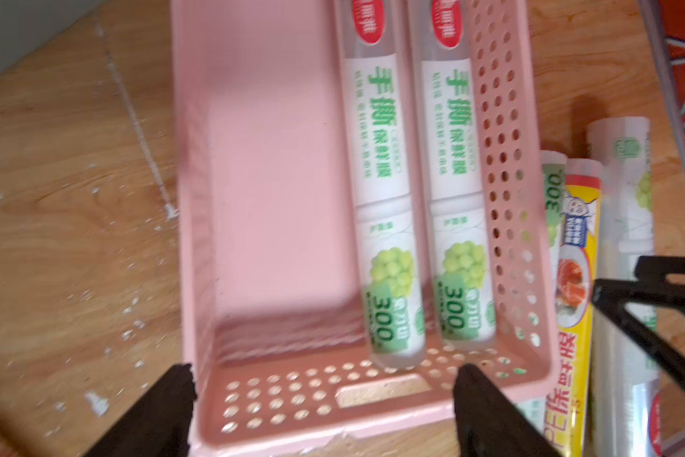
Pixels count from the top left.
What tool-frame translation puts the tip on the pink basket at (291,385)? 0.8 inches to the left; 5.9 inches down; 4.0 inches forward
